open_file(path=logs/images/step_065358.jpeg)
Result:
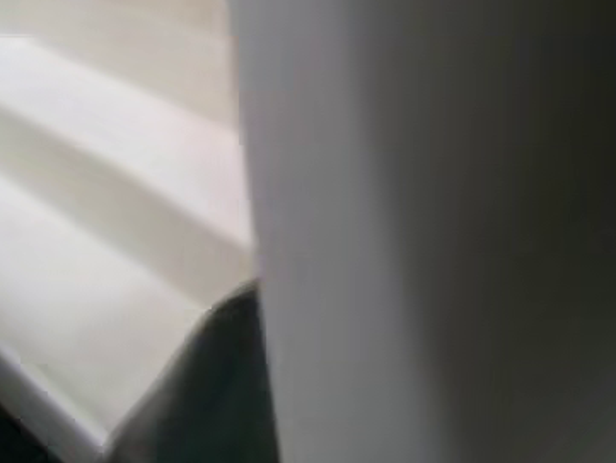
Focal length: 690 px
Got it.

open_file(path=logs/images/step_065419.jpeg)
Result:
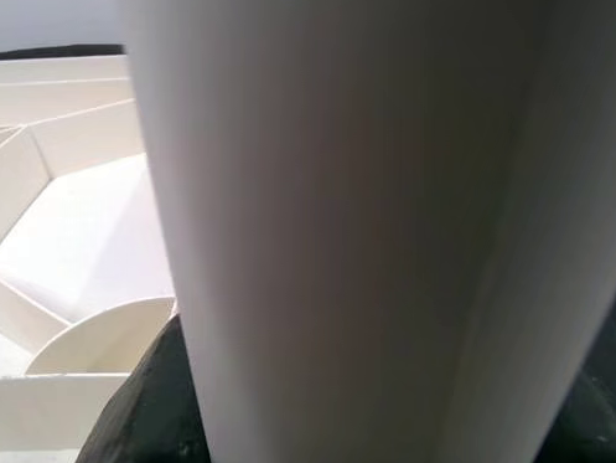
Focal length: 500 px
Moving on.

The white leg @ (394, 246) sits 50 mm from the camera.
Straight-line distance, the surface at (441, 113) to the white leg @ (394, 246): 13 mm.
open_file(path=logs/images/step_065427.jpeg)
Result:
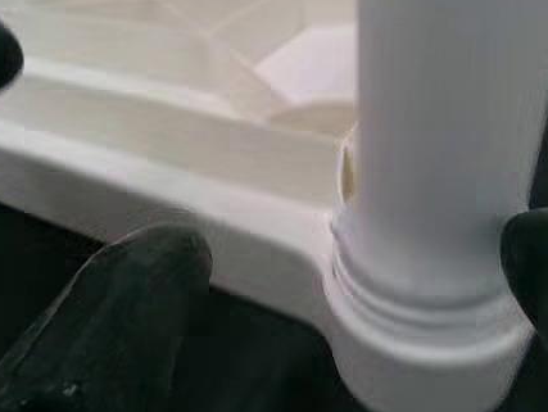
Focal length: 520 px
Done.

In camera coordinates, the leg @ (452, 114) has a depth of 86 mm.
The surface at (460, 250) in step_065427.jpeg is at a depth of 103 mm.
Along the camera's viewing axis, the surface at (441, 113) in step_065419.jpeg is 44 mm out.
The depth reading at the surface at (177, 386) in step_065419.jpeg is 62 mm.
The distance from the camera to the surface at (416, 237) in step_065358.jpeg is 54 mm.
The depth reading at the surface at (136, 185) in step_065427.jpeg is 163 mm.
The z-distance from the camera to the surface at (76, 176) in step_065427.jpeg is 177 mm.
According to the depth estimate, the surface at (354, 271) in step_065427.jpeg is 114 mm from the camera.
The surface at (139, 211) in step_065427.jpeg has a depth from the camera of 167 mm.
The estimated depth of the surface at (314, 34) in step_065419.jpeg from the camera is 43 mm.
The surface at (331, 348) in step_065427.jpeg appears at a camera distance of 139 mm.
